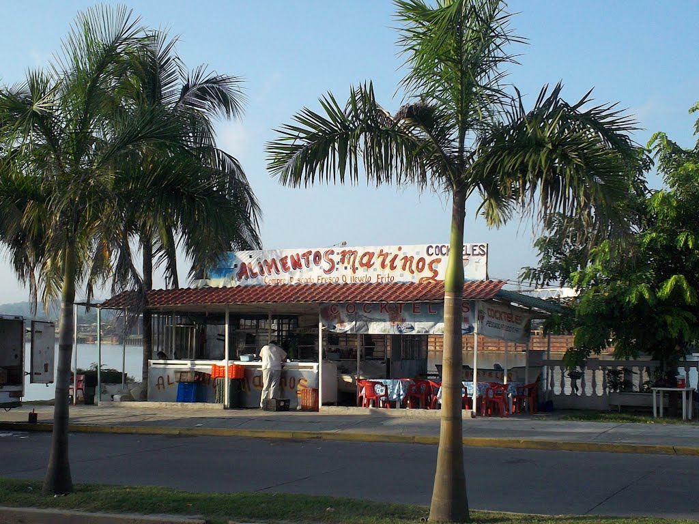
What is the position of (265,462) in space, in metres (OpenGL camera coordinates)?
(-1.33, -3.19, -13.00)

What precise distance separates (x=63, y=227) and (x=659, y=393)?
48.5ft

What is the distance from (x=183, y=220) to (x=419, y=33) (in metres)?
4.06

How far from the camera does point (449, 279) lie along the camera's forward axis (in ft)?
26.0

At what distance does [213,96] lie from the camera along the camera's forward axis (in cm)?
2330

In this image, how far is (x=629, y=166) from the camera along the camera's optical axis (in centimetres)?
821

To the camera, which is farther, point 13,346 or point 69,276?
point 13,346

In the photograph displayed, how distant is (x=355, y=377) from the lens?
21656 mm

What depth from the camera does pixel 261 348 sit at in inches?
947

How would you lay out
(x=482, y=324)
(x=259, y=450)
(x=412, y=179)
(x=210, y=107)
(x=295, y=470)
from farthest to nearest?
(x=210, y=107)
(x=482, y=324)
(x=259, y=450)
(x=295, y=470)
(x=412, y=179)

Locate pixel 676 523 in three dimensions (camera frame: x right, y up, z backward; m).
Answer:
(3.04, -2.43, -7.62)

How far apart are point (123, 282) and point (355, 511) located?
9.70 metres

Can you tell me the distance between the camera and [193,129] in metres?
10.6

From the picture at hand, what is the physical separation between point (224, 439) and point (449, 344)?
972 centimetres

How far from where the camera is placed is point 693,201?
18250 millimetres

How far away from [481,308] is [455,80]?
10.9m

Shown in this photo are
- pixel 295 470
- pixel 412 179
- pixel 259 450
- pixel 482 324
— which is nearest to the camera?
pixel 412 179

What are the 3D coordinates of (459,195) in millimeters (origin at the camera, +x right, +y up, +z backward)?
(1106, 672, -8273)

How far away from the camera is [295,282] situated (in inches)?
822

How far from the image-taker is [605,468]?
12.1m

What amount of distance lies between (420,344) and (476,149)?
18.0 m

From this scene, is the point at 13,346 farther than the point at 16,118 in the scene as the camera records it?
Yes

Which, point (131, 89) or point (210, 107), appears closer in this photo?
point (131, 89)
